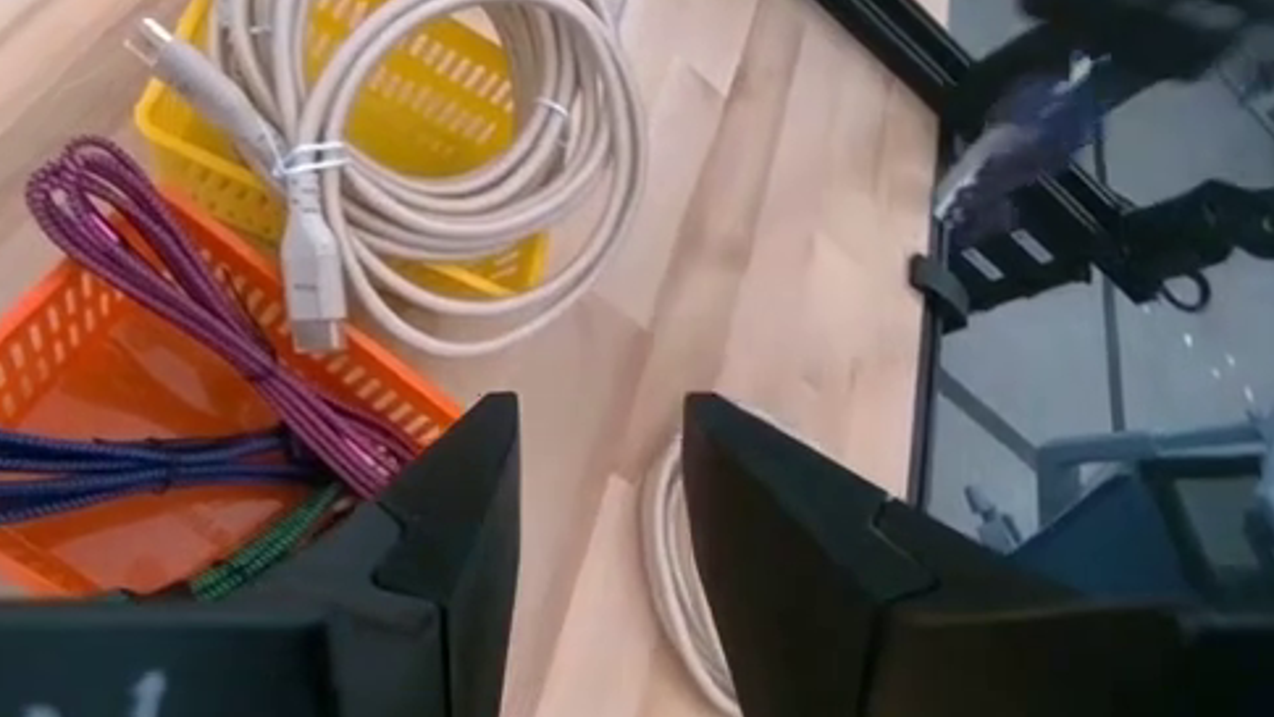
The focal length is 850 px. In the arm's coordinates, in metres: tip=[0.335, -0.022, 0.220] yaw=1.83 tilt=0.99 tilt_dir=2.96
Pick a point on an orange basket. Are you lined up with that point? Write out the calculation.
Orange basket: pixel (106, 371)
Going straight down, the gripper lands at: (192, 633)
Offset right in the picture ≈ -0.045 m
Offset up in the picture ≈ 0.079 m
Picture right, in the arm's axes = (cos(yaw), sin(yaw)) = (cos(1.83), sin(1.83)) = (-0.256, 0.967)
Picture up, in the arm's axes = (-sin(yaw), cos(yaw)) = (-0.967, -0.256)
Move = offset right × picture right + offset up × picture up = -0.045 × (-0.256, 0.967) + 0.079 × (-0.967, -0.256) = (-0.065, -0.064) m
Target = tip + move = (0.335, -0.022) + (-0.065, -0.064) = (0.270, -0.086) m
Length of the move = √((-0.065)² + (-0.064)²) = 0.091 m
Lined up (within 0.02 m)? 0.091 ≥ 0.02, so no
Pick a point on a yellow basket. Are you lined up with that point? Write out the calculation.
Yellow basket: pixel (432, 101)
Going straight down, the gripper lands at: (192, 633)
Offset right in the picture ≈ 0.056 m
Offset up in the picture ≈ 0.225 m
Picture right, in the arm's axes = (cos(yaw), sin(yaw)) = (cos(1.83), sin(1.83)) = (-0.256, 0.967)
Picture up, in the arm's axes = (-sin(yaw), cos(yaw)) = (-0.967, -0.256)
Move = offset right × picture right + offset up × picture up = 0.056 × (-0.256, 0.967) + 0.225 × (-0.967, -0.256) = (-0.232, -0.003) m
Target = tip + move = (0.335, -0.022) + (-0.232, -0.003) = (0.103, -0.025) m
Length of the move = √((-0.232)² + (-0.003)²) = 0.232 m
Lined up (within 0.02 m)? 0.232 ≥ 0.02, so no
